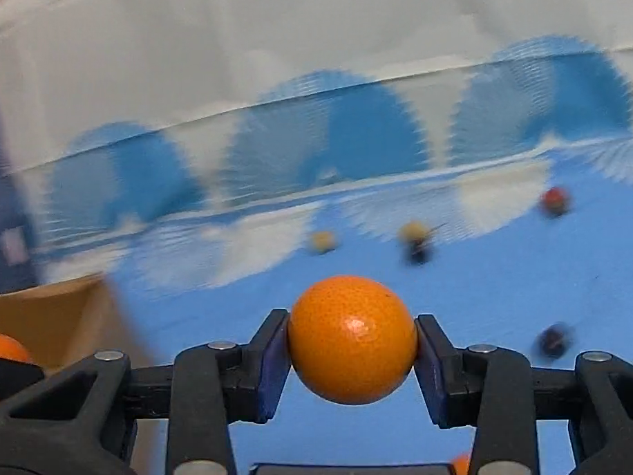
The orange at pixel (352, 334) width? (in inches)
1.3 in.

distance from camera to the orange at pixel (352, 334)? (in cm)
12.0 cm.

